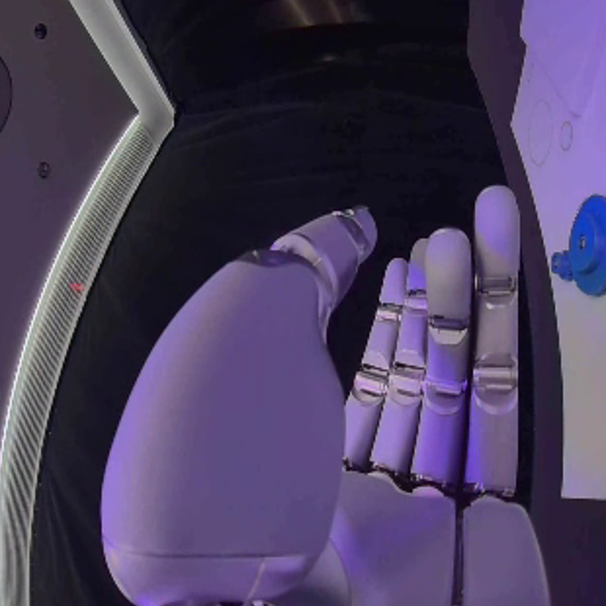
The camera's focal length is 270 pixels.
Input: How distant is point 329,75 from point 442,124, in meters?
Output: 0.605 meters
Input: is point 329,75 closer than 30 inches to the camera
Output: no
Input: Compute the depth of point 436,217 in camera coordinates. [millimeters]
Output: 654 millimeters
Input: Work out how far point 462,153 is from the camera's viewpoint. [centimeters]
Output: 70.0 centimeters
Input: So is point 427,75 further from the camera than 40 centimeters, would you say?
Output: yes
